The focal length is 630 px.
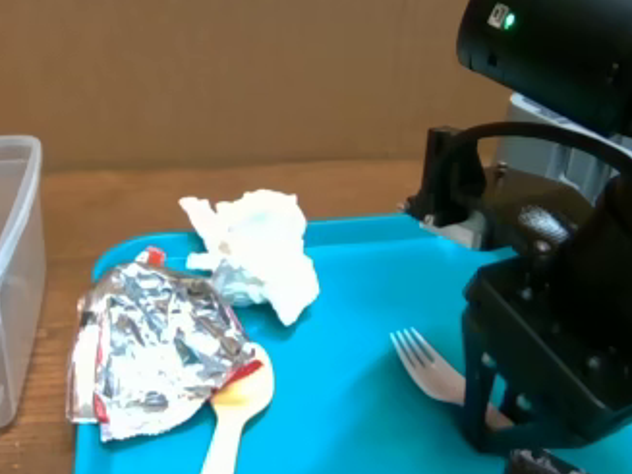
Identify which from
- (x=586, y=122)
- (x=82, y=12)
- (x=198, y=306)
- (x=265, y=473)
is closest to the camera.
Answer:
(x=586, y=122)

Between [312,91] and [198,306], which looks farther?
[312,91]

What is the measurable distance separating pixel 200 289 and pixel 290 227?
0.092 meters

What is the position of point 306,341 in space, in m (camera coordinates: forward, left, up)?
(0.379, 0.007, -0.062)

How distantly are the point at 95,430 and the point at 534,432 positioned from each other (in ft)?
0.671

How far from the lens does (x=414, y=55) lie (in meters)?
0.600

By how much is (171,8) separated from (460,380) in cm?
38.9

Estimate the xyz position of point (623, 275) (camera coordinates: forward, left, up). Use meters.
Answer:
(0.230, -0.101, -0.013)

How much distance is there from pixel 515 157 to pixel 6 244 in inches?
13.49

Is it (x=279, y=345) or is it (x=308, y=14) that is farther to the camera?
(x=308, y=14)

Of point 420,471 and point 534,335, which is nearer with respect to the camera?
point 534,335

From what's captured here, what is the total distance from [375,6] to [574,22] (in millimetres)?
389

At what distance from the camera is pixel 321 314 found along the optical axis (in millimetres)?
404

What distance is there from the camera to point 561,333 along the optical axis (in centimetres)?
24.4

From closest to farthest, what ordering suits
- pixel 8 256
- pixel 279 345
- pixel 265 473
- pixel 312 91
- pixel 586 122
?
pixel 586 122, pixel 8 256, pixel 265 473, pixel 279 345, pixel 312 91

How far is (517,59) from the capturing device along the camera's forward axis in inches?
8.83

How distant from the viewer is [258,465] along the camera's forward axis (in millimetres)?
294

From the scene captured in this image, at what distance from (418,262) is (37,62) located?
37.5 cm

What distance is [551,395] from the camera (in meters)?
0.237

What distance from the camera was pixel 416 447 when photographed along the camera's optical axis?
314 mm

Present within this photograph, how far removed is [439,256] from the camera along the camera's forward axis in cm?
47.9

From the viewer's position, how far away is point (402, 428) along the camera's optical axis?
1.066 feet

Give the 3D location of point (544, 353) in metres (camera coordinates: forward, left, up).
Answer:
(0.238, -0.079, -0.041)
